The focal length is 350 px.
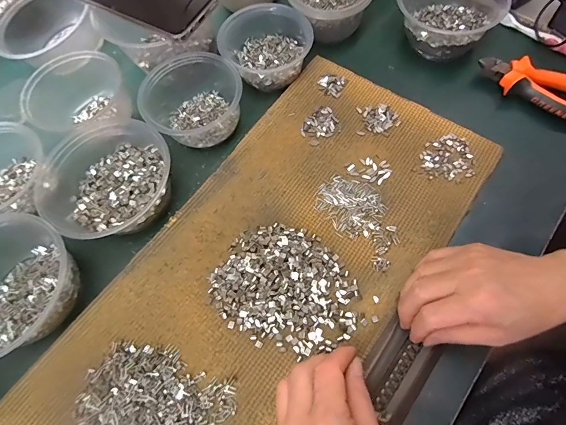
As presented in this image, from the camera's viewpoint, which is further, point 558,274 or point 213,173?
point 213,173

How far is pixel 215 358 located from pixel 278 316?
7.0 centimetres

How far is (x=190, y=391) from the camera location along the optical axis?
12.87 inches

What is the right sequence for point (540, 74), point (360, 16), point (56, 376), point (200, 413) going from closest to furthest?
point (200, 413) → point (56, 376) → point (540, 74) → point (360, 16)

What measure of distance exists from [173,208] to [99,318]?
5.25 inches

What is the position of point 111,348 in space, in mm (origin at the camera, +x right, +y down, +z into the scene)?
(-163, 131, 356)

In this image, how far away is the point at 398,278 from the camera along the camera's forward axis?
1.123ft

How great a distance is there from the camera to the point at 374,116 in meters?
0.417

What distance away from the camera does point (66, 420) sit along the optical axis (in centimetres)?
33.9

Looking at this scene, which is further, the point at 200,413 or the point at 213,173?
the point at 213,173

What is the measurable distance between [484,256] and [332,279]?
14.3 centimetres

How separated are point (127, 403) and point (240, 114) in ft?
1.081

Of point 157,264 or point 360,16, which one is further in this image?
point 360,16

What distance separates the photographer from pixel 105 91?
1.621 ft

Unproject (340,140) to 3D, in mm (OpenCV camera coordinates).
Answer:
(70, -87, 416)

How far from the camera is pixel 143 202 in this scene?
0.389m

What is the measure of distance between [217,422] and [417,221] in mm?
272

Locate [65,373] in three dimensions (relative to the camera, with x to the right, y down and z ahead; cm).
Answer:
(-20.3, 15.1, 35.4)

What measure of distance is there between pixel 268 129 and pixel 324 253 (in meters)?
0.176

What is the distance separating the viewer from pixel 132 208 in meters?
0.389

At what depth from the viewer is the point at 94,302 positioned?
1.249 feet

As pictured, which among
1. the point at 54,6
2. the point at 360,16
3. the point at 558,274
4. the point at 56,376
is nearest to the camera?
the point at 558,274

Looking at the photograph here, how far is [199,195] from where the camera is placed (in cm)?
41.4
